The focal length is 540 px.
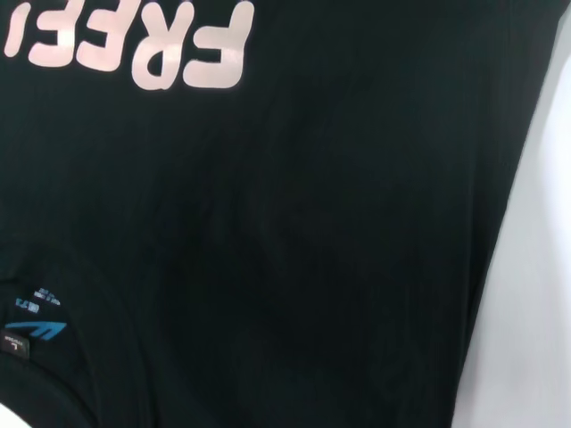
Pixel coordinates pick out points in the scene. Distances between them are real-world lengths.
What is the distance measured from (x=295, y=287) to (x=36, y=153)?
0.186m

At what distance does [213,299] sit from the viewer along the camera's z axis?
256mm

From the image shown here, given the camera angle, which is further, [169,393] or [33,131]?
[33,131]

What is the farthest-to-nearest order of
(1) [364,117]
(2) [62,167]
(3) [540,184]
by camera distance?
(2) [62,167] → (1) [364,117] → (3) [540,184]

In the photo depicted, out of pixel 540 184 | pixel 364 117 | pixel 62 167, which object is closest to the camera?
pixel 540 184

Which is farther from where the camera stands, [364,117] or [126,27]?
[126,27]

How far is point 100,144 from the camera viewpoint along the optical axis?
0.305m

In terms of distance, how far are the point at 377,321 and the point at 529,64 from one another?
0.122 meters

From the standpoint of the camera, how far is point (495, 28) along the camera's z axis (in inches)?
9.09

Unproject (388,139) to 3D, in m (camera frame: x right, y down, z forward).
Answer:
(0.043, -0.034, 0.239)

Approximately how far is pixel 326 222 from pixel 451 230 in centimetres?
5.4

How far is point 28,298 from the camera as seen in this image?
0.981 ft

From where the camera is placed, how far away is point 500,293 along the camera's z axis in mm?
209

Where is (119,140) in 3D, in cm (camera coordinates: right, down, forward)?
(-9.5, -4.2, 30.0)

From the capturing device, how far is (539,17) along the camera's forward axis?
0.225m

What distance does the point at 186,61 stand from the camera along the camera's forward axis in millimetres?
293

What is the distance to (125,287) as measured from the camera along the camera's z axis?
27.6cm

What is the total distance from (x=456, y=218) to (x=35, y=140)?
0.248m

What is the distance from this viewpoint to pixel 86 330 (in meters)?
0.279

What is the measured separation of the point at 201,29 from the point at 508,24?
0.510 ft

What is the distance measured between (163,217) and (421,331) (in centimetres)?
14.0

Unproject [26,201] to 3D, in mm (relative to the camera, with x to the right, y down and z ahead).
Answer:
(-154, -8, 317)

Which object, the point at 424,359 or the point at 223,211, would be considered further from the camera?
the point at 223,211
